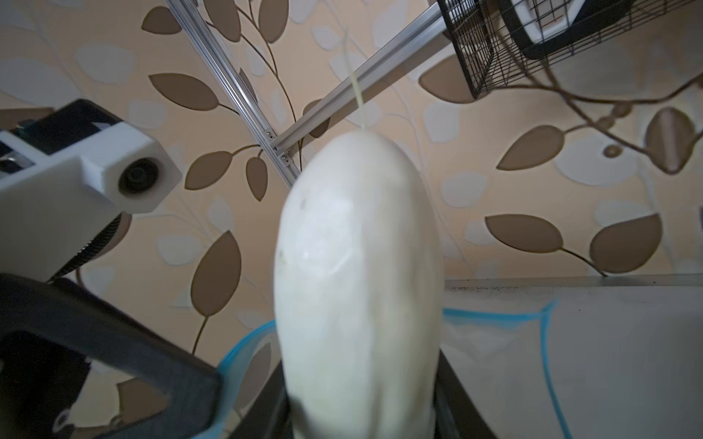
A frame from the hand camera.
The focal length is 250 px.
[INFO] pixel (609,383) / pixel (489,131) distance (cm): 31.5
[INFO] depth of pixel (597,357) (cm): 29.8
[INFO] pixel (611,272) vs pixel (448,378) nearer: pixel (448,378)
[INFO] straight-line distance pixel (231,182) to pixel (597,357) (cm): 65.3
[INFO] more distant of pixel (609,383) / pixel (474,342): pixel (474,342)
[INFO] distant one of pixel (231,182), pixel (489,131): pixel (231,182)
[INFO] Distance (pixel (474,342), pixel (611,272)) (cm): 23.0
